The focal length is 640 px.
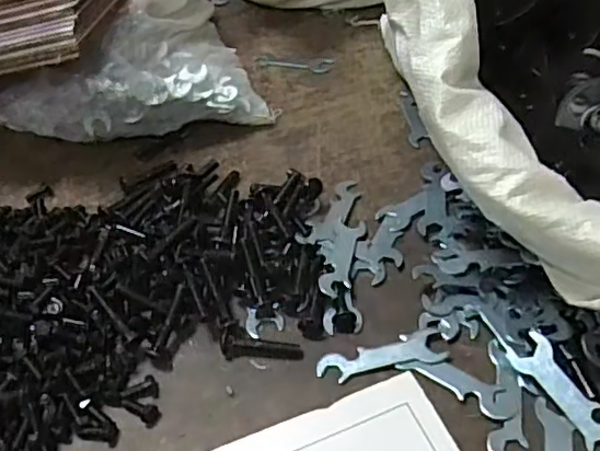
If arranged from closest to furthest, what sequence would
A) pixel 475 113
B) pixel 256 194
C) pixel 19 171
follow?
pixel 475 113, pixel 256 194, pixel 19 171

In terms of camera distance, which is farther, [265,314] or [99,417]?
[265,314]

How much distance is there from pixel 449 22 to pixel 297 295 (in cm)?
22.5

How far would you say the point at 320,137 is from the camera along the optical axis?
0.667 m

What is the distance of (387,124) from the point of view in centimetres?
66.6

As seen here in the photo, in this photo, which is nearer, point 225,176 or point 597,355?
point 597,355

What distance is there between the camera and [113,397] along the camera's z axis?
0.454 meters

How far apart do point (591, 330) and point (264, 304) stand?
236 millimetres

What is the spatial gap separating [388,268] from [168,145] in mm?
271

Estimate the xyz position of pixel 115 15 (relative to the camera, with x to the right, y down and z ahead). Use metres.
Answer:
(-0.181, -0.205, 0.630)

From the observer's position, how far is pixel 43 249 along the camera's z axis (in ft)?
1.746

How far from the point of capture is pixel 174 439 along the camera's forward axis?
436 millimetres

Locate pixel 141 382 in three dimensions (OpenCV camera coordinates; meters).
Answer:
(-0.113, 0.112, 0.458)

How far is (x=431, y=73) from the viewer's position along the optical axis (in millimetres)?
414

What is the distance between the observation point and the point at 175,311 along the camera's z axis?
485 millimetres

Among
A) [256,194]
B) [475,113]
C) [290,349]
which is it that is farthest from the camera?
[256,194]

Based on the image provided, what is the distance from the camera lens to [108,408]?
447mm

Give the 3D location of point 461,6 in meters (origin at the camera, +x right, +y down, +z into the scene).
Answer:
(0.108, -0.146, 0.428)

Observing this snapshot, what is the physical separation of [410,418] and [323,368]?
74 mm

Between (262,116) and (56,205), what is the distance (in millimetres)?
223

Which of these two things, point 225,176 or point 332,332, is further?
point 225,176

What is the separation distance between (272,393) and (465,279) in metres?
0.171

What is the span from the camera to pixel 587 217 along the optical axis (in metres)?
0.391
